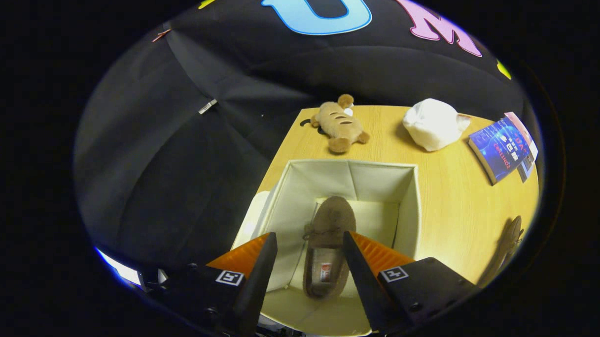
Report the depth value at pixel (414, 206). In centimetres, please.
15.2 centimetres

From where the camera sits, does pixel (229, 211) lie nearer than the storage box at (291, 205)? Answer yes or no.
no

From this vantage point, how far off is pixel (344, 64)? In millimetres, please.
440 millimetres

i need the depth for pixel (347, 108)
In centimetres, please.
50.6 centimetres

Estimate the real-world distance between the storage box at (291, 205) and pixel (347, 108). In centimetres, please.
43.7 centimetres

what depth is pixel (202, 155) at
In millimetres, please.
663 millimetres

